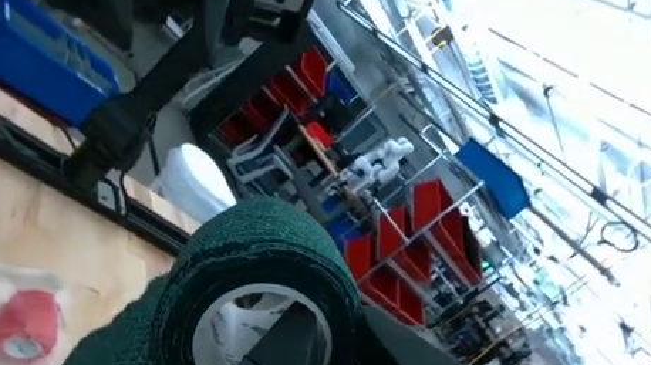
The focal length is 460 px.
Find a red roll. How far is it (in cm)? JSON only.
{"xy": [24, 325], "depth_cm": 41.1}
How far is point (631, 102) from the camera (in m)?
3.444
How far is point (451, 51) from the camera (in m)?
4.786
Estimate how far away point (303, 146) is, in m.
4.315
